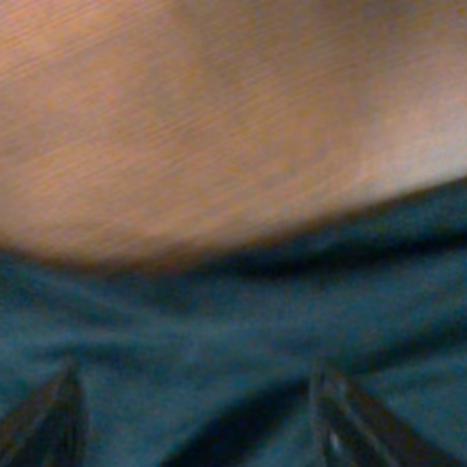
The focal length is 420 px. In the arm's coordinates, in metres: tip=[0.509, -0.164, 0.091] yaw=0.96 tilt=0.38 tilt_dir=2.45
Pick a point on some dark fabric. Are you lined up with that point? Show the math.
Dark fabric: pixel (448, 296)
Spot straight below the gripper: (194, 292)
Error right in the image ≈ 0.121 m
Error up in the image ≈ -0.002 m
Image right, in the arm's axes = (cos(yaw), sin(yaw)) = (cos(0.96), sin(0.96)) = (0.574, 0.819)
Image up, in the arm's axes = (-sin(yaw), cos(yaw)) = (-0.819, 0.574)
Move = error right × image right + error up × image up = 0.121 × (0.574, 0.819) + (-0.002) × (-0.819, 0.574) = (0.071, 0.098) m
Target = tip + move = (0.509, -0.164) + (0.071, 0.098) = (0.580, -0.066) m
Distance to move = √(0.071² + 0.098²) = 0.121 m
Lined up (within 0.02 m)? 0.121 ≥ 0.02, so no
